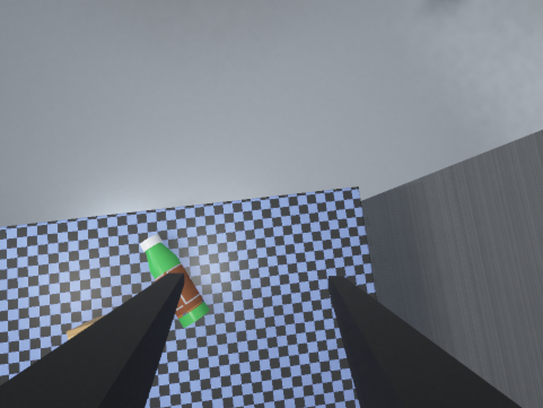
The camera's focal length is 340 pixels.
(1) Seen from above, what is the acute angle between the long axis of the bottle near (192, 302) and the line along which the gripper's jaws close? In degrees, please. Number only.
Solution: 56
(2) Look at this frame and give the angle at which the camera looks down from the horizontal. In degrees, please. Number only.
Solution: 82
